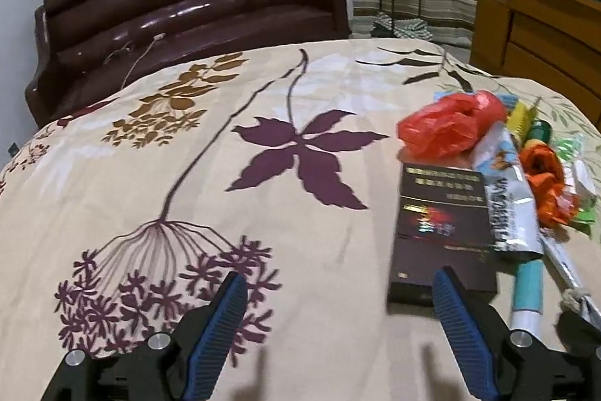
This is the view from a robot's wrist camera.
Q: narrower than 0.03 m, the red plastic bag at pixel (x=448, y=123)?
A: no
